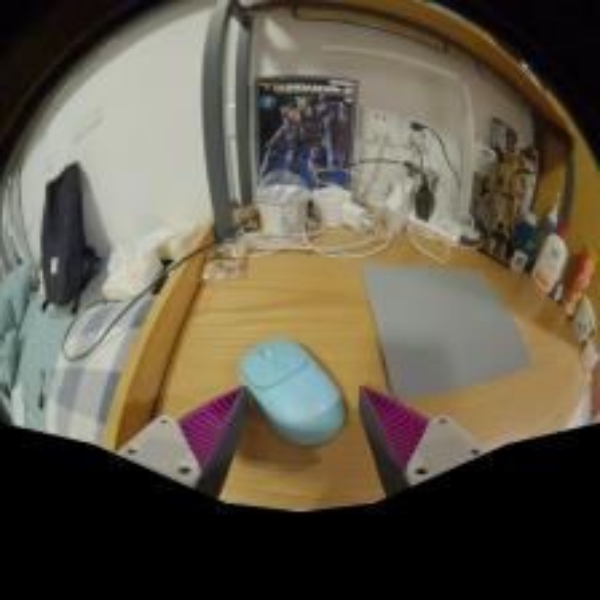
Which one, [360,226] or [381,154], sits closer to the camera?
[360,226]

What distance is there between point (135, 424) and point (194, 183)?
0.55 m

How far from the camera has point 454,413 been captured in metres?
0.16

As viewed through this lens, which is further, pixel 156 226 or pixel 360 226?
pixel 156 226

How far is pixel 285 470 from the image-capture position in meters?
0.14

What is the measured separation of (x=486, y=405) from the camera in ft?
0.52

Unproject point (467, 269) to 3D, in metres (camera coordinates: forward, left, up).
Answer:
(0.318, -0.281, 0.051)

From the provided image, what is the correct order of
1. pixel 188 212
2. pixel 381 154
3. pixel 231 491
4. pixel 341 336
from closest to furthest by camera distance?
pixel 231 491
pixel 341 336
pixel 381 154
pixel 188 212

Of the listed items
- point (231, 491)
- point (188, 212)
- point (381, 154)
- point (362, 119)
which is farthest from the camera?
point (188, 212)

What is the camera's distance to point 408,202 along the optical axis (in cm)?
36.6

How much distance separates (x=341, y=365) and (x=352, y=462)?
91 mm

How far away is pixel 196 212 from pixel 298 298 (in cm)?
45.6

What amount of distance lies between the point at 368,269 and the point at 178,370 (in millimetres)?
261

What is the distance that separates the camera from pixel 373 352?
217 millimetres

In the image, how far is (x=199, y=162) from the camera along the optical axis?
1.480 feet

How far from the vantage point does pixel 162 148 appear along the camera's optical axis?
41.8 cm

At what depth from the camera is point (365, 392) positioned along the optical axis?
0.14 meters

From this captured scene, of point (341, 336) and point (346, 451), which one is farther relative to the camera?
point (341, 336)

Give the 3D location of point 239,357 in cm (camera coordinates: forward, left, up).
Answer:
(21.5, 5.8, -5.6)

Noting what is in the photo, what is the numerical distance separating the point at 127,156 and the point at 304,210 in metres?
0.55

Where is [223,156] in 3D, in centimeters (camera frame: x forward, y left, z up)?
(27.3, 10.8, 20.1)

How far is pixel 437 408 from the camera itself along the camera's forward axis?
167mm

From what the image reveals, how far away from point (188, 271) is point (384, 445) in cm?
27.8
